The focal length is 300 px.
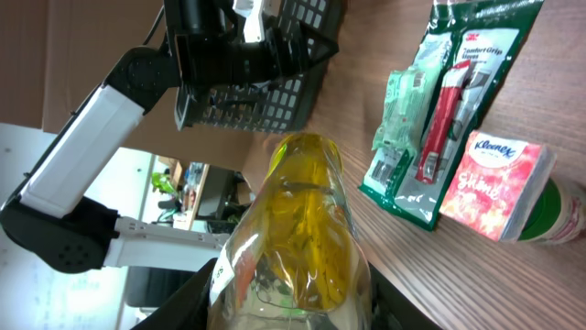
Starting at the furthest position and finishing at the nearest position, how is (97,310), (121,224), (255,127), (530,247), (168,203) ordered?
(97,310), (168,203), (255,127), (121,224), (530,247)

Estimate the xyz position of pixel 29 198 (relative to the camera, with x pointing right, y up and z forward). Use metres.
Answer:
(-0.300, -0.039, 0.339)

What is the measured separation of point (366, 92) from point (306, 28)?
19.5cm

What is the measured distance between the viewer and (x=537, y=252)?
27.6cm

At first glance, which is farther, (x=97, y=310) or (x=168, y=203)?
(x=97, y=310)

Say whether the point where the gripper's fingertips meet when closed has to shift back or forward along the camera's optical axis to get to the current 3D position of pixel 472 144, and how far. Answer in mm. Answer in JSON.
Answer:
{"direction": "forward", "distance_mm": 141}

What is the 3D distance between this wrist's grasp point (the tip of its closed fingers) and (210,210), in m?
2.812

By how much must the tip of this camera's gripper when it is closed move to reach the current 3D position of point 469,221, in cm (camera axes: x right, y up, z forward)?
(14.0, -1.0, 13.5)

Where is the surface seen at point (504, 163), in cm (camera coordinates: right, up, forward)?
(15.4, 0.0, 21.1)

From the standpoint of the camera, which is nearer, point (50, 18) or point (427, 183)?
point (427, 183)

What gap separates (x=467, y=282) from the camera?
0.326m

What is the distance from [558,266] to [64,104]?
100.9 centimetres

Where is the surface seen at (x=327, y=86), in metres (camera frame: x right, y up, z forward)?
(0.082, 0.171, 0.658)

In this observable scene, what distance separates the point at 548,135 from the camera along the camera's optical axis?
0.931 ft

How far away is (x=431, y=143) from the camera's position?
1.223 feet

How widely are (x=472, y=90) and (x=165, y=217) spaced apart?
8.245 ft

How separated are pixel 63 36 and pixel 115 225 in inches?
23.31

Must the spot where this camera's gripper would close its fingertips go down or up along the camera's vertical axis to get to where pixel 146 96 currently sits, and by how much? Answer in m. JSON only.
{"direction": "up", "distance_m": 0.113}

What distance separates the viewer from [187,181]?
7.113 feet

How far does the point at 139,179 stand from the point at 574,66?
3102mm

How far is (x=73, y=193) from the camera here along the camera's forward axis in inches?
14.01

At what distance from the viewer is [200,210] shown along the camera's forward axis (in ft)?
8.978

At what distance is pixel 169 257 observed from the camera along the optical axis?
1.441 ft

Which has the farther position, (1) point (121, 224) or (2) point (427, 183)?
(1) point (121, 224)

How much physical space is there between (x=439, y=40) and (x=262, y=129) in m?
0.396

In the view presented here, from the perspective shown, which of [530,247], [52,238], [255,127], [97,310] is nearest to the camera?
[530,247]

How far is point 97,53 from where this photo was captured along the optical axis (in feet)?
2.514
